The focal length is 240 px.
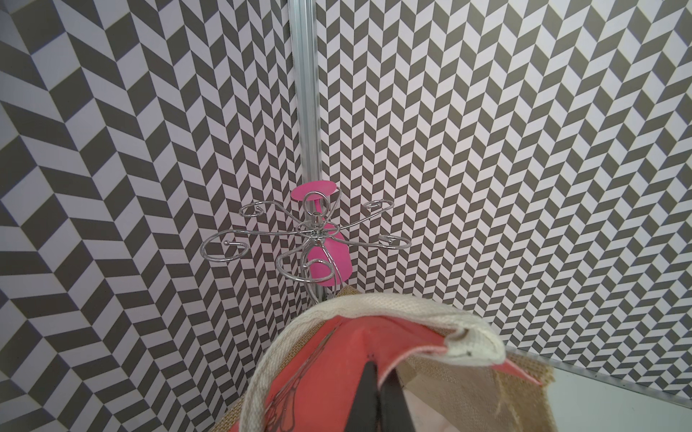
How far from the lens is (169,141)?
254 mm

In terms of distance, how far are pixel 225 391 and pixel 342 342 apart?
456mm

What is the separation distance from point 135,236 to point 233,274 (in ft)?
0.49

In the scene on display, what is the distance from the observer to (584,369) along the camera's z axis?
20.94 inches

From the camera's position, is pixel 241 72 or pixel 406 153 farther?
pixel 406 153

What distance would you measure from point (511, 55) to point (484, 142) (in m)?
0.11

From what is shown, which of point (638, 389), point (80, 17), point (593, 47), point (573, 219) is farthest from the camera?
point (638, 389)

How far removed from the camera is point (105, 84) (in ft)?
0.65

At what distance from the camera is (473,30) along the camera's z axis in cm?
33.7

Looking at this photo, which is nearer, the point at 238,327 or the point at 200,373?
the point at 200,373

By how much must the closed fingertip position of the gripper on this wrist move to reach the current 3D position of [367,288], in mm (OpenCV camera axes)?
(4, 89, 530)

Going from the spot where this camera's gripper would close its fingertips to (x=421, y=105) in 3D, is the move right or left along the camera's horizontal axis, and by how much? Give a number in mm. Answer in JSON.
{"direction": "right", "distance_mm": 92}

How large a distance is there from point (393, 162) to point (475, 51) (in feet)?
0.64

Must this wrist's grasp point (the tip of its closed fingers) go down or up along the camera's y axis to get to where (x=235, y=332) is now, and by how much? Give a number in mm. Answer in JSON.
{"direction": "down", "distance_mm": 113}

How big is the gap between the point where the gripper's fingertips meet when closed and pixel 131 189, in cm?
27.8

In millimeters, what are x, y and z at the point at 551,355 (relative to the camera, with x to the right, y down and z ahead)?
(415, 259, 541)

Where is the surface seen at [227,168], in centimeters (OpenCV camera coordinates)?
(-18.8, -8.0, 32.8)

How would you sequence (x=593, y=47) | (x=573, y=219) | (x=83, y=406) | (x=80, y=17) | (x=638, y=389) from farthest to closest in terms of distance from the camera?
(x=638, y=389), (x=573, y=219), (x=593, y=47), (x=83, y=406), (x=80, y=17)

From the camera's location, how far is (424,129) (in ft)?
1.35

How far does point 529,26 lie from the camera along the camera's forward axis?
32.1 centimetres

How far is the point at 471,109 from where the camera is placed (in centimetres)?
38.3

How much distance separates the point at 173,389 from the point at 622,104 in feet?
2.32

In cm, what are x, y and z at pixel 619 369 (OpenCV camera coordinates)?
(53.4, 27.1, 50.4)

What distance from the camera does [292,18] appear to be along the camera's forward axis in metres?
0.37

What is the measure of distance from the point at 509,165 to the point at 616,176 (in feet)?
0.48

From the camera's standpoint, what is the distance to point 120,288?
240 millimetres

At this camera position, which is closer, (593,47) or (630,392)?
(593,47)
